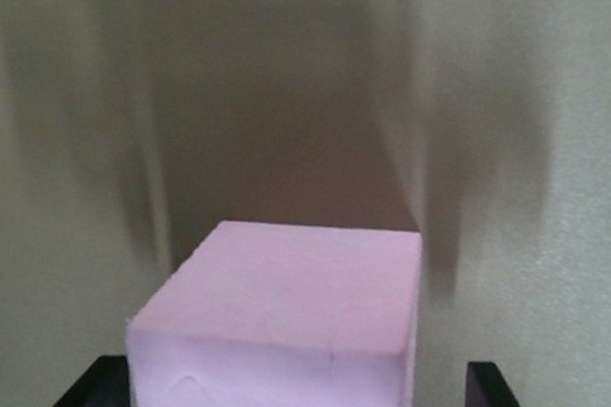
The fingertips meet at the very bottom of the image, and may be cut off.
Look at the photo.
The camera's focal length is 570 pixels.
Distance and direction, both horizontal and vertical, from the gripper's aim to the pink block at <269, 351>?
0.3 centimetres left / 3.1 centimetres up.
